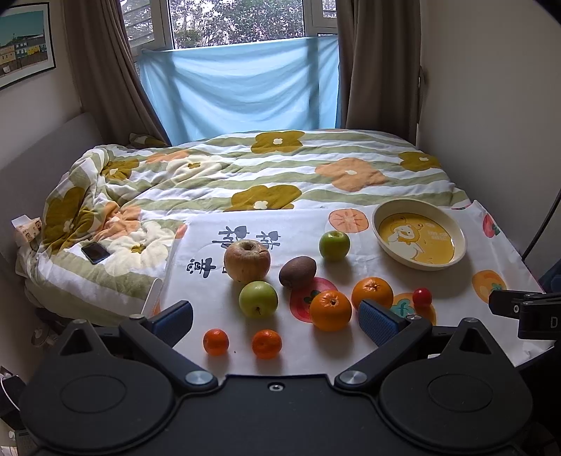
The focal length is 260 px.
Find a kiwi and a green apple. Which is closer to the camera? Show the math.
Kiwi: at (298, 271), depth ≈ 39.6 cm
Green apple: at (258, 296), depth ≈ 35.2 cm
Compare the depths: 35.2 < 39.6
Closer to the camera: green apple
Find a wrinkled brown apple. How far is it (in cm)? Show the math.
Pixel: (246, 259)
Opposite edges: (224, 261), (270, 261)
Size in pixels = 270 − 224 = 46 px
True size ≈ 7.1 cm
Distance = focal length × true size / size in pixels = 260 × 7.1 / 46 = 40.1 cm
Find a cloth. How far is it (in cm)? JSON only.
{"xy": [378, 35], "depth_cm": 105.8}
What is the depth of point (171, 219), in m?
0.92
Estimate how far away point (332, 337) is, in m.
0.34
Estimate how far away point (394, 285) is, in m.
0.40
